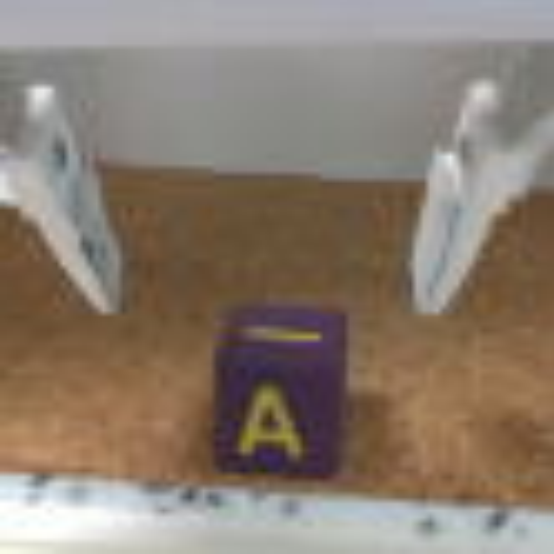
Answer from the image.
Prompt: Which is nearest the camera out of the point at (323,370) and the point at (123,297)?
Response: point at (323,370)

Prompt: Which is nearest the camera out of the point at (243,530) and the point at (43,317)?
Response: point at (243,530)

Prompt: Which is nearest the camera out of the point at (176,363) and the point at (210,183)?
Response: point at (176,363)

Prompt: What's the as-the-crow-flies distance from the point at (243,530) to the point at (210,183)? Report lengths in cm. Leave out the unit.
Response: 26.2

